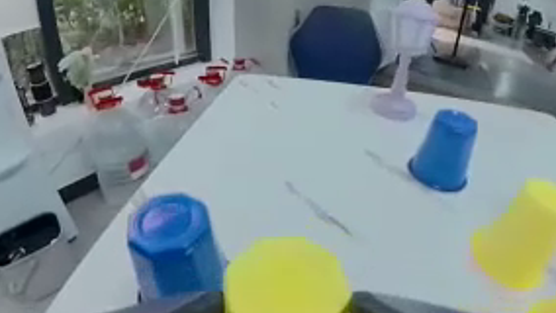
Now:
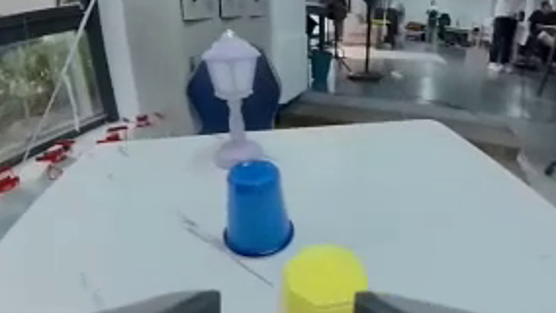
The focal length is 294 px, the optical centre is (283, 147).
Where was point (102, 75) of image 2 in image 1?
[201, 15]
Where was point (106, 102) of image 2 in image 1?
[201, 42]
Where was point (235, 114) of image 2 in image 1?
[402, 69]
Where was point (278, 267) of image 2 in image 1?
[461, 202]
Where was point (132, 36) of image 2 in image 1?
out of view
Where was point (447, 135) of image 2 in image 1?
out of view
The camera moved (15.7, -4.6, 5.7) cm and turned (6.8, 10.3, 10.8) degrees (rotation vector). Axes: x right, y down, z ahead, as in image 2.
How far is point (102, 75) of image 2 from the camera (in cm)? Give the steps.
Same point in image 1: (201, 15)
Lens distortion: too large to triangulate
Estimated depth ~ 165.8 cm
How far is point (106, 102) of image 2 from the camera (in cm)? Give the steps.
Same point in image 1: (201, 42)
Lens distortion: too large to triangulate
Estimated depth ~ 173.0 cm
